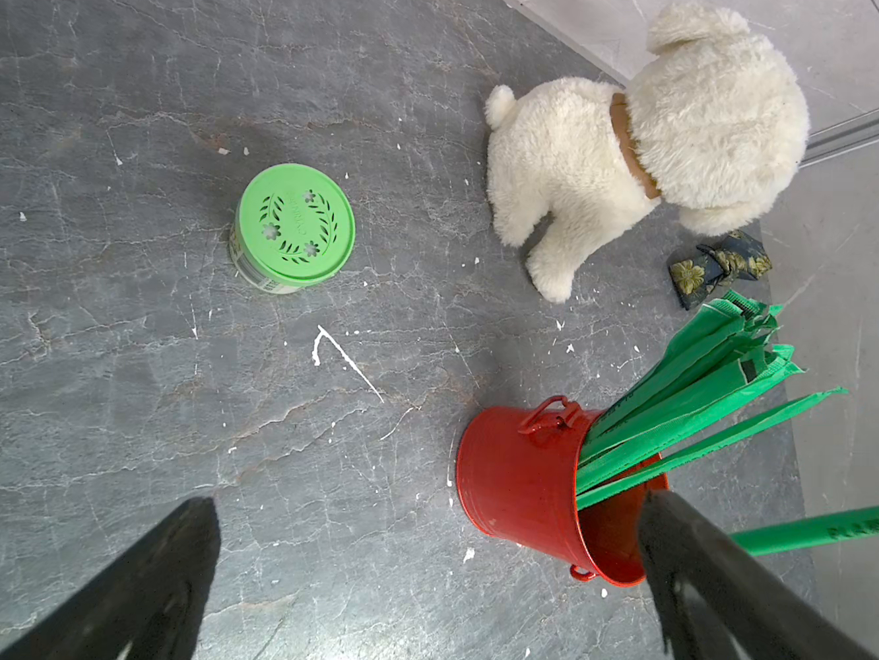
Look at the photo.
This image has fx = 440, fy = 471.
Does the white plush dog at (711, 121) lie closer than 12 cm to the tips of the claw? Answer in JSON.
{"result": false}
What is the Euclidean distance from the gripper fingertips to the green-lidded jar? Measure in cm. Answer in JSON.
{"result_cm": 18.9}
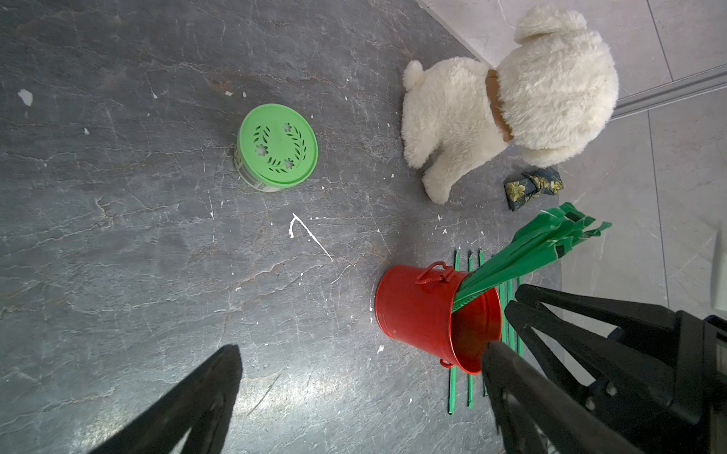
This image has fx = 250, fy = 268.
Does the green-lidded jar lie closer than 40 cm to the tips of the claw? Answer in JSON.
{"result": true}
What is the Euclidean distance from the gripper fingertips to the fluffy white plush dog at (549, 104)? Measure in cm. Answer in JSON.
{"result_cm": 30.1}
